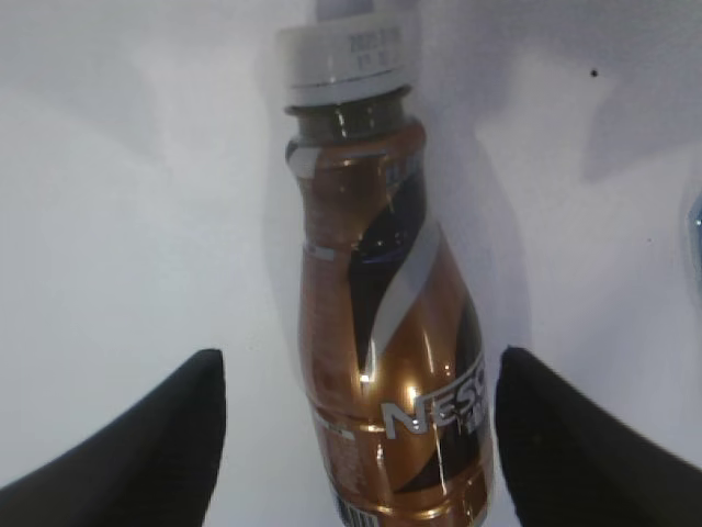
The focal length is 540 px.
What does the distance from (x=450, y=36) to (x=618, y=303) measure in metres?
0.11

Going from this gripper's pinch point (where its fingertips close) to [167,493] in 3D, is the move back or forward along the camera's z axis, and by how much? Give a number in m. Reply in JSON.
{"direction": "back", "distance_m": 0.035}

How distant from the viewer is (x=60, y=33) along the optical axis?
156mm

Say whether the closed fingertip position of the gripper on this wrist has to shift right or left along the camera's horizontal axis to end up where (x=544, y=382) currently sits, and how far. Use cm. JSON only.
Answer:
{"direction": "right", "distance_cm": 3.3}

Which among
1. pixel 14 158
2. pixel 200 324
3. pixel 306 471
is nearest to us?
pixel 14 158

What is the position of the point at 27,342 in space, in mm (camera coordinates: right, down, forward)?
(-126, 38, 212)

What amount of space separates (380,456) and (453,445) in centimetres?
2.2

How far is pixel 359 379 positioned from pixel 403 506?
0.04 m

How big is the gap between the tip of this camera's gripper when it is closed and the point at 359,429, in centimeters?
3.8

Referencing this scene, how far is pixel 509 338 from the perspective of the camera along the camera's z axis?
0.674ft

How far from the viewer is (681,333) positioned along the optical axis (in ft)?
0.66

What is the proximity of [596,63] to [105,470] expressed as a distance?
6.17 inches

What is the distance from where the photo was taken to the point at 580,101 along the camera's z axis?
0.16 meters

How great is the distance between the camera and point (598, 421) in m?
0.09

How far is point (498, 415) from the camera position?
119mm

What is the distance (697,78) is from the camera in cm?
15.8

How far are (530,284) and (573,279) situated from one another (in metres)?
0.01

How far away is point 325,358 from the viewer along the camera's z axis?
0.15 metres

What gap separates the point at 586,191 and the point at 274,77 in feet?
0.34

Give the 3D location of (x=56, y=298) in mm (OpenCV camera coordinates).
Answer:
(-109, 20, 201)

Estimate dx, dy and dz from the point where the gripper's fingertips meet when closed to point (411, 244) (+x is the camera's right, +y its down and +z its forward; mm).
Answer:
(13, -32, 20)

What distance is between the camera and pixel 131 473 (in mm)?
73

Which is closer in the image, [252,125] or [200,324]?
[252,125]

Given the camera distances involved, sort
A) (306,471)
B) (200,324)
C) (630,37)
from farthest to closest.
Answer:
(306,471) → (200,324) → (630,37)

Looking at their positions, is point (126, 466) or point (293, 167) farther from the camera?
point (293, 167)

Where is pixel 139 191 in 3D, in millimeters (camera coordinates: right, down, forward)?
(-70, -18, 180)

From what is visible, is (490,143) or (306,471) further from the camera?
(306,471)
